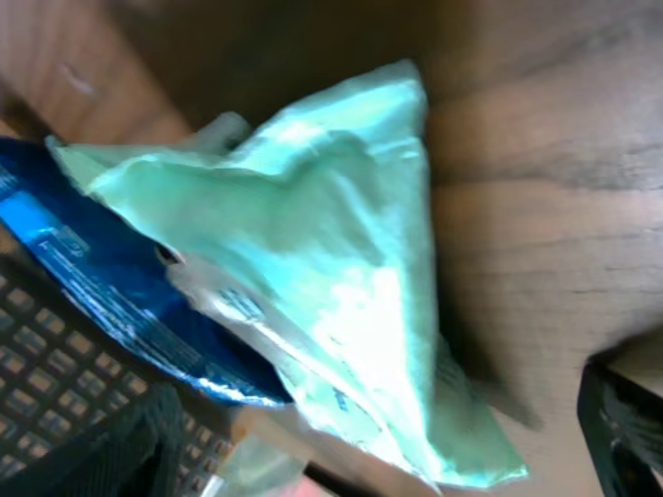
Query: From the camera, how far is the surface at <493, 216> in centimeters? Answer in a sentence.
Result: In camera coordinates, the surface at <493, 216> has a depth of 7 cm.
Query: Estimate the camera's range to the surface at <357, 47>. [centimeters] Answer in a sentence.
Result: The surface at <357, 47> lies at roughly 6 cm from the camera.
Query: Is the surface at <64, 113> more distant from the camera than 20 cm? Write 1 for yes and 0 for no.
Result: 0
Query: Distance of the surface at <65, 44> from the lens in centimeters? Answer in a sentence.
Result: The camera is separated from the surface at <65, 44> by 12 cm.
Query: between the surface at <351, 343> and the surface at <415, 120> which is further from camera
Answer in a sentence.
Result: Of the pair the surface at <351, 343> and the surface at <415, 120>, the one farther out is the surface at <351, 343>.
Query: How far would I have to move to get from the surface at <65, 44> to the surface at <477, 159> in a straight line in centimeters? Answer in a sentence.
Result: The surface at <477, 159> lies at a distance from the surface at <65, 44> of about 11 cm.
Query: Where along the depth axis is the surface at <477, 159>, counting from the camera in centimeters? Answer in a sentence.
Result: From where the picture was taken, the surface at <477, 159> is about 7 cm away.
